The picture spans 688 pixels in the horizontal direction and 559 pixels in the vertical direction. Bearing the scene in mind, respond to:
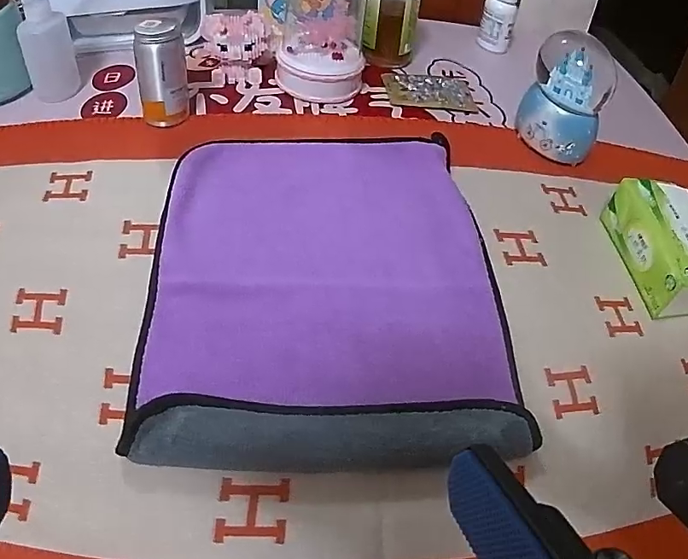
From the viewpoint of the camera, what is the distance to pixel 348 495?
331 millimetres

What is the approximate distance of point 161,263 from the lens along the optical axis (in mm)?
412

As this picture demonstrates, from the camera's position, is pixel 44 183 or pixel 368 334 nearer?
pixel 368 334

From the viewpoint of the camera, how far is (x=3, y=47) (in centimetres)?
48.0

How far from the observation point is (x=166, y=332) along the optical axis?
1.234 feet

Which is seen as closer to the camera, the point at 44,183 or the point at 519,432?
the point at 519,432

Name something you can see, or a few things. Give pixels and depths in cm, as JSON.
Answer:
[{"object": "green tissue pack", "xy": [662, 259], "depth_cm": 44.4}, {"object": "snow globe", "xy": [568, 96], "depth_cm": 54.0}, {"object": "can", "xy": [160, 72], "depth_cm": 47.9}, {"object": "purple towel", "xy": [325, 271], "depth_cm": 43.3}]

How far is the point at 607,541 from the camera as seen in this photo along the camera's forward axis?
1.090 ft

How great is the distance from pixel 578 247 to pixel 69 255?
0.491 m

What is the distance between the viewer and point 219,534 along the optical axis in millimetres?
301

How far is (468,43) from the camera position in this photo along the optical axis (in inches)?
29.47

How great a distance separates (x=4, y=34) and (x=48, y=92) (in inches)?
3.72

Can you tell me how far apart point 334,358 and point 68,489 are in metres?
0.212

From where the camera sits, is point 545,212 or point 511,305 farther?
point 545,212

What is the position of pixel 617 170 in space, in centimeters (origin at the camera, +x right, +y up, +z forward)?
(36.1, 13.9, 60.7)

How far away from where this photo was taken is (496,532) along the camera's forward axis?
95 millimetres

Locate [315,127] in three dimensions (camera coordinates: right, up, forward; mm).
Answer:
(-27, 164, 555)

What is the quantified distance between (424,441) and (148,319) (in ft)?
0.734
